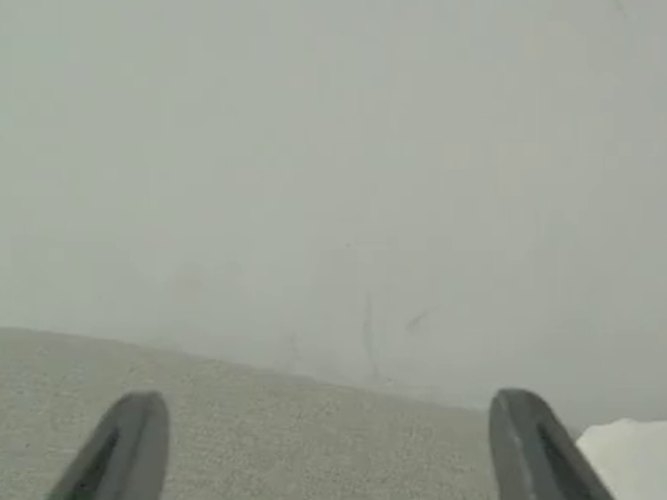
What's the distance from my viewpoint to the spot at <560, 234>? -> Roughly 55.2 cm.
Say the depth of the spot at <133, 32>. -> About 56.7 cm.
Now find how far the spot at <597, 192> is from the spot at <296, 76>. -> Straight line: 21.2 cm.
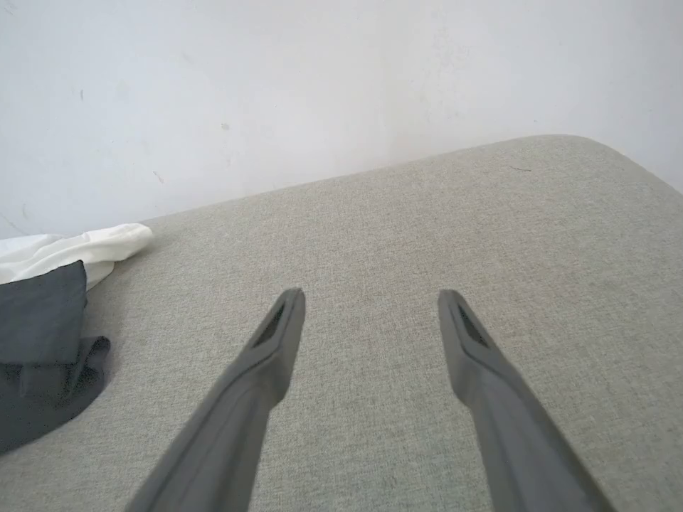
What's the distance from my viewpoint to the shirt at <5, 342>? -> Roughly 23.7 cm.
Say the depth of the spot at <163, 275>. -> About 31.0 cm.
Now find how far the spot at <97, 182> is from the shirt at <5, 342>. -> Straight line: 36.5 cm.
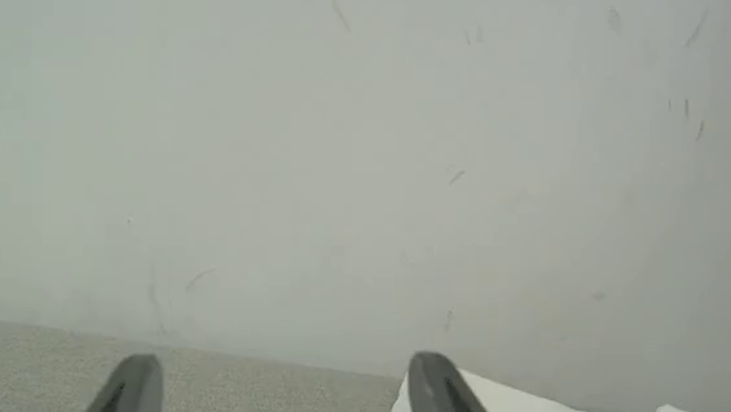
What's the distance from my viewpoint to the pale wall at <260, 26>? -> Roughly 47.8 cm.
Say the depth of the spot at <342, 358>. -> About 57.4 cm.
Now find how far the pale wall at <260, 26> is from the spot at <263, 337>. -> Straight line: 26.5 cm.
